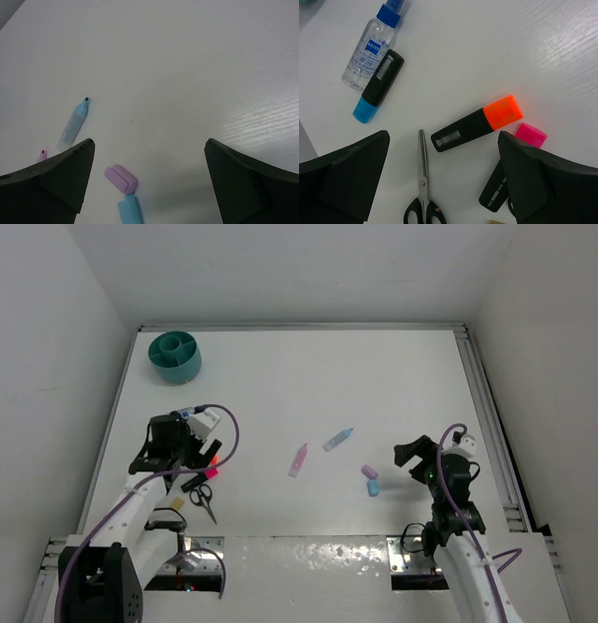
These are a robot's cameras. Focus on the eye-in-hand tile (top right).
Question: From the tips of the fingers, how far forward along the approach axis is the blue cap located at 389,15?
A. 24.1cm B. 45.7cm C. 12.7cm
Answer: C

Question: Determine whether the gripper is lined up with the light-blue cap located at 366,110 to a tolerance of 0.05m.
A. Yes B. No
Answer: B

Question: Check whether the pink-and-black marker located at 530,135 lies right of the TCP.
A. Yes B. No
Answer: A

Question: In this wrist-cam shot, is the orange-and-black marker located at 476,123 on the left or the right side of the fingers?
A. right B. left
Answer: A

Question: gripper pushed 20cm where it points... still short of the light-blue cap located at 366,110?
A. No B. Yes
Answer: A

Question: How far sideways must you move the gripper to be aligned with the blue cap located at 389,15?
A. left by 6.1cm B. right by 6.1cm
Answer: A

